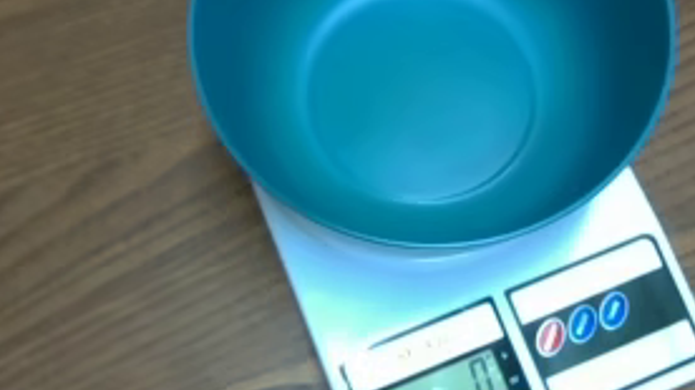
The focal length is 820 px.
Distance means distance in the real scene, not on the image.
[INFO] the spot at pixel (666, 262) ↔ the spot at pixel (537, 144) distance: 7.3 cm.
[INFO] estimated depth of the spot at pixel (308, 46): 35.1 cm.
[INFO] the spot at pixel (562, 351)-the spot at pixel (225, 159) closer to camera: The spot at pixel (562, 351).
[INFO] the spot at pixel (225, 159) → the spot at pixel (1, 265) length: 10.9 cm.
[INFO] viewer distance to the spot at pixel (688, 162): 36.8 cm.
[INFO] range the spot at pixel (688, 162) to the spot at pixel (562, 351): 11.3 cm.
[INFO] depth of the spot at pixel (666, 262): 33.3 cm.
